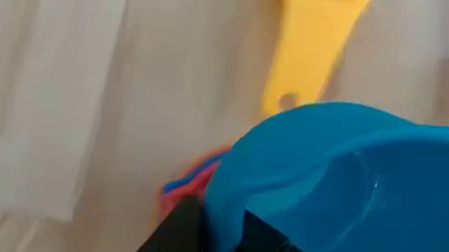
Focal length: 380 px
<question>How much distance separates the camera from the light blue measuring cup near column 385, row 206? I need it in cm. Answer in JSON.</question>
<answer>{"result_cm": 11.3}</answer>
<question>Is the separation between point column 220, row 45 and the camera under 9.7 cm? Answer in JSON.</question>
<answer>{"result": false}</answer>
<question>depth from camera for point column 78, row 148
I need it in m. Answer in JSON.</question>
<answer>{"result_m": 0.191}</answer>
